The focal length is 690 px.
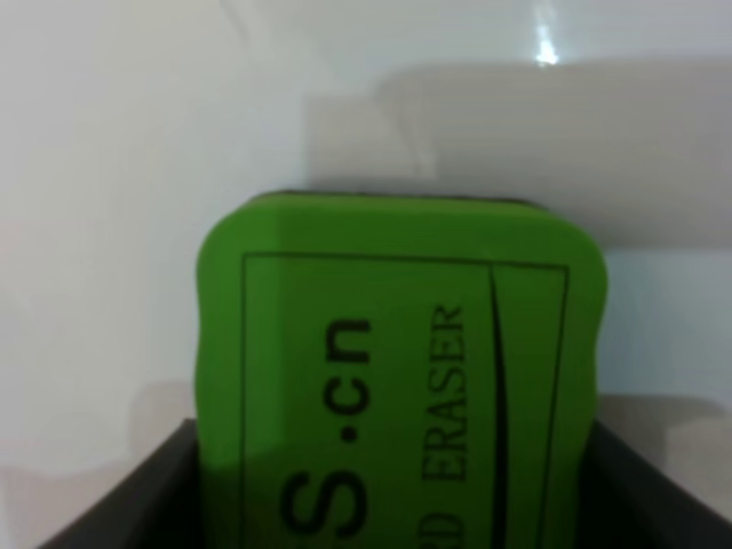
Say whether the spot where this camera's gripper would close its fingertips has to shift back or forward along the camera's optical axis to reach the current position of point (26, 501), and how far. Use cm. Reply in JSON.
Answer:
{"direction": "forward", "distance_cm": 2.4}

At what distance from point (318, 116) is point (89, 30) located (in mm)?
39

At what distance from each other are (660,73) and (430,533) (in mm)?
77

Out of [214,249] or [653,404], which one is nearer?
[214,249]

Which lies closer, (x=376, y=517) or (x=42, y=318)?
(x=376, y=517)

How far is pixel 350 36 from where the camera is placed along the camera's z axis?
0.108 metres

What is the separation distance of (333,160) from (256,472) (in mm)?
50

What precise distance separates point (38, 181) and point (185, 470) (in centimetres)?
5.8

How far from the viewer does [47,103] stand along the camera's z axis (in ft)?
0.383

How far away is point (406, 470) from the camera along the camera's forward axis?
0.100 meters

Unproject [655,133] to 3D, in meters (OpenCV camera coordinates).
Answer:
(0.045, -0.022, 0.109)

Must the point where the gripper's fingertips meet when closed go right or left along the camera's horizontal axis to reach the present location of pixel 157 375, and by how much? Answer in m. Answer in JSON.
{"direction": "left", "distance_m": 0.042}

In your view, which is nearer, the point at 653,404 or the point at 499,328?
the point at 499,328

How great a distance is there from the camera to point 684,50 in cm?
10.5

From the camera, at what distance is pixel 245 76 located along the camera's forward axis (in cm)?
11.2

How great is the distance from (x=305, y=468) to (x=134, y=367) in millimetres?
48

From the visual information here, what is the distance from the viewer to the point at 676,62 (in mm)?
106

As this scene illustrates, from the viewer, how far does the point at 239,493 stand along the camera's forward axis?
0.330 ft

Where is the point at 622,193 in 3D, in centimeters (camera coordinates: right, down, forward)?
(4.1, -1.3, 11.3)

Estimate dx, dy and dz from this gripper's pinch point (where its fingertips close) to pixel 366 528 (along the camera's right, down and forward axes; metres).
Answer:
(-0.003, 0.007, -0.018)

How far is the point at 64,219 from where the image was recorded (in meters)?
0.123

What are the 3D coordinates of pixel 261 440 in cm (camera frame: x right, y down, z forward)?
(-1.5, 2.3, 9.9)

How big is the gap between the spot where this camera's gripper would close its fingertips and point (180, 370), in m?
0.041

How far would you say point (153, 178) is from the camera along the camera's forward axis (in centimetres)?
11.9

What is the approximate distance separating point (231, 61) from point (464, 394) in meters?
0.063
